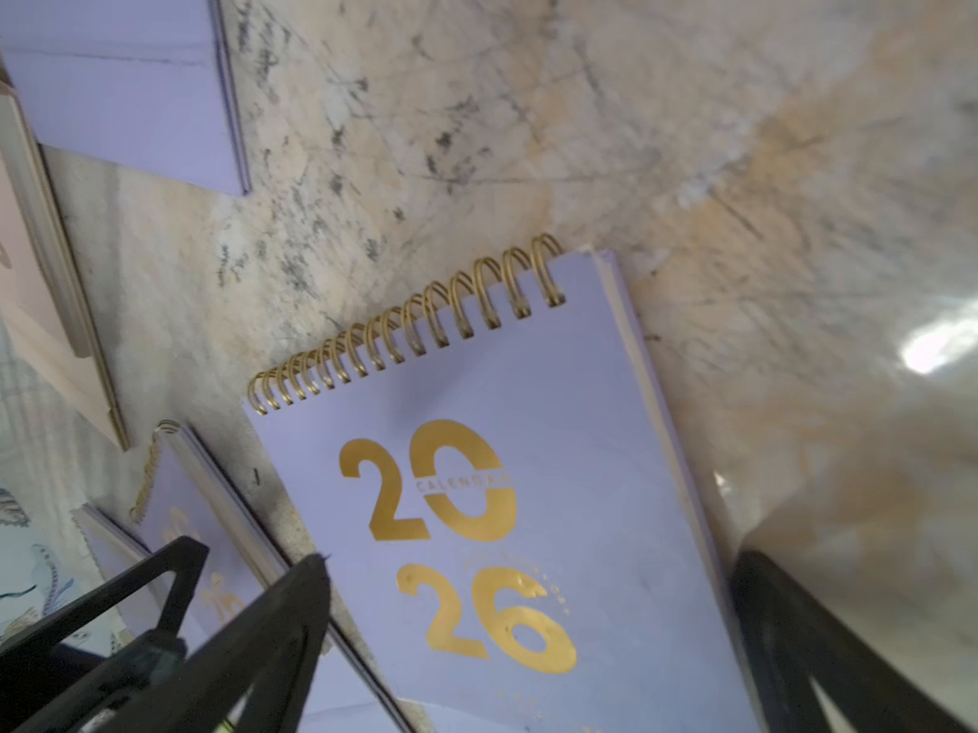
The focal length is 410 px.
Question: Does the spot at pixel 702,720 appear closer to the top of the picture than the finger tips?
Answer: no

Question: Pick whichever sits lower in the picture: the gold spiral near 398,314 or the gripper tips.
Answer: the gripper tips

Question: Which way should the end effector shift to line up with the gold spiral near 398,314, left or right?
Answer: left

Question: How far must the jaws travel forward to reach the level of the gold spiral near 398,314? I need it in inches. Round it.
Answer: 2

